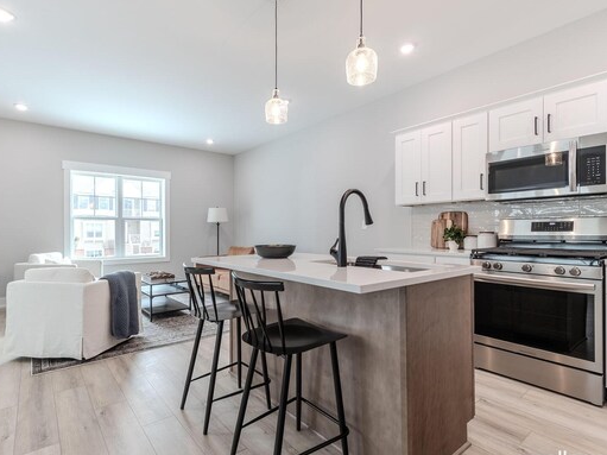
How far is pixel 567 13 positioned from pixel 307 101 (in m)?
2.55

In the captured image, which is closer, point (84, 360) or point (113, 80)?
point (84, 360)

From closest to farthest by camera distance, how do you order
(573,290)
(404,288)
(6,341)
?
(404,288) → (573,290) → (6,341)

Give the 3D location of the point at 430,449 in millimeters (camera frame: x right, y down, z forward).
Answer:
(575, 1012, 1585)

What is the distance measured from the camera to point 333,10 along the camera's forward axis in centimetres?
259

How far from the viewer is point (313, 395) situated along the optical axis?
1.95 metres

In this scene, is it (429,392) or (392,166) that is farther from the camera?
(392,166)

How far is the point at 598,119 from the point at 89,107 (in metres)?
5.24

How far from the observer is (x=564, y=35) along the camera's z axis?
9.45 feet

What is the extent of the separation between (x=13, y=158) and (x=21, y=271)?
1795mm

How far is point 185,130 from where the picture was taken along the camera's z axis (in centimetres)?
547

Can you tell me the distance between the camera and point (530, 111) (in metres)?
2.82

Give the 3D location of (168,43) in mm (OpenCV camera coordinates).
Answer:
(-1180, -1596, 2985)

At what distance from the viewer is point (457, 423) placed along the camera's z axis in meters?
1.77

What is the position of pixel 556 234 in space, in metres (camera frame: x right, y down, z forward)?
(1.99, 0.06, 2.83)

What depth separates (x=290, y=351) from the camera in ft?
4.78

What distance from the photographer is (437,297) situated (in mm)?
1630

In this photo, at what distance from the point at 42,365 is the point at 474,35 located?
452 centimetres

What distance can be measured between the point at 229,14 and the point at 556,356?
338 cm

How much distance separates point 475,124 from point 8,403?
13.6 ft

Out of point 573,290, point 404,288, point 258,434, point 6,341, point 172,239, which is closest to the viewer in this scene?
point 404,288

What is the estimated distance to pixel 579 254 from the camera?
236 centimetres

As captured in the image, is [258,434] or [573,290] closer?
[258,434]
